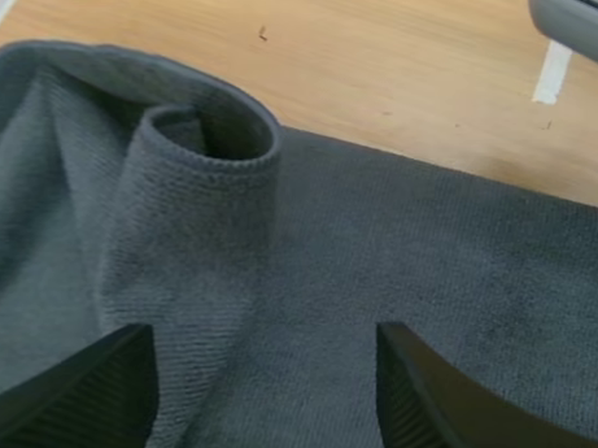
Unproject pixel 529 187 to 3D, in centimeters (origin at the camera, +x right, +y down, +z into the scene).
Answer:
(11.2, -1.8, 24.0)

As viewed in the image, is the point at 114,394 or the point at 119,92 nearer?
the point at 114,394

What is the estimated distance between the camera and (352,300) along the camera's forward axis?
21.4 centimetres

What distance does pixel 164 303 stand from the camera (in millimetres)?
162

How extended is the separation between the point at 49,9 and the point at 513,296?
0.292 m

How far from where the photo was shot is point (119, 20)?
28.7 centimetres

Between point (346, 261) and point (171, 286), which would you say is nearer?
point (171, 286)

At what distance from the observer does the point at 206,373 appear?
0.176 metres

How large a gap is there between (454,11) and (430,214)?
0.430ft

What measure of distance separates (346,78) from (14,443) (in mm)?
232

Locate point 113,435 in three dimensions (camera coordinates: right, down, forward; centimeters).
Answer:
(-3.6, 4.1, 9.9)

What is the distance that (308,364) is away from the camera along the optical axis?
216 mm

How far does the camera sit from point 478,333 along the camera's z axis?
0.209m

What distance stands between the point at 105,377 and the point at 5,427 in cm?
2.6

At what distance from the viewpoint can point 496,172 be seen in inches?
9.59

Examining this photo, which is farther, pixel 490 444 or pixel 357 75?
pixel 357 75

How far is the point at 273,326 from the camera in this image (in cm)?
22.1
